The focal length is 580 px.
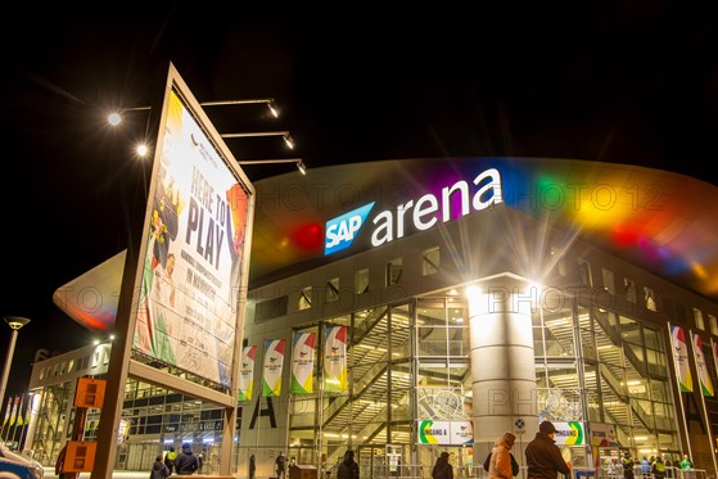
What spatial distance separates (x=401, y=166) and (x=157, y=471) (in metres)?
26.6

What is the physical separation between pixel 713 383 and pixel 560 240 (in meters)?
23.2

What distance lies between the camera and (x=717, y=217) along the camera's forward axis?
134 ft

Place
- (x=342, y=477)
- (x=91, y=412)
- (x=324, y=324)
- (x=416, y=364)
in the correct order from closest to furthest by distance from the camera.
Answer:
(x=342, y=477) < (x=416, y=364) < (x=324, y=324) < (x=91, y=412)

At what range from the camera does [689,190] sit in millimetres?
38194

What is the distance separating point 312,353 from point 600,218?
20548mm

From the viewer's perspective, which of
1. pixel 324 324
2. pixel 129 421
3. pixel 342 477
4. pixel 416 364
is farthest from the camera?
pixel 129 421

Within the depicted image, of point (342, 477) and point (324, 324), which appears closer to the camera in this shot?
point (342, 477)

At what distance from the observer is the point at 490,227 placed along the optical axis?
94.3ft

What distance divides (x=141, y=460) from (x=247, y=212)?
4420 centimetres

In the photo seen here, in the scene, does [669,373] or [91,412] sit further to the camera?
[91,412]

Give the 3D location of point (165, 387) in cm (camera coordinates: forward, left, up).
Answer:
(918, 306, -233)

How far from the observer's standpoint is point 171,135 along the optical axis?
9.79m

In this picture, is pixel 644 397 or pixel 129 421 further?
pixel 129 421

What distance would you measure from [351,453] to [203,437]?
107 feet

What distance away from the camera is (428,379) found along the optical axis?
1331 inches

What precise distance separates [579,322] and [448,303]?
8184mm

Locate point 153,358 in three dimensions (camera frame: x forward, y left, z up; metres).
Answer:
(8.75, 3.10, -1.80)

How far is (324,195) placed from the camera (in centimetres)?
4183

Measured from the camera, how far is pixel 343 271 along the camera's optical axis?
36337 millimetres

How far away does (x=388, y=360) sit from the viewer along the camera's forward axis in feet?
107

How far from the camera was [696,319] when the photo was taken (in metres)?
42.7

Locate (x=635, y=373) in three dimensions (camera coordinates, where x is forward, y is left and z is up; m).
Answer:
(35.85, -17.00, -8.22)
